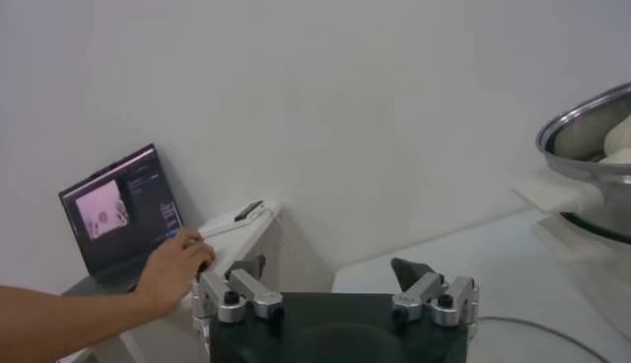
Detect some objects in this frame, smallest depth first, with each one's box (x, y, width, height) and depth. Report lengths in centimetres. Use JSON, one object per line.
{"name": "silver metal pot", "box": [536, 83, 95, 160], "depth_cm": 39.7}
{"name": "black laptop", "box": [59, 144, 123, 151], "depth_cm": 81.1}

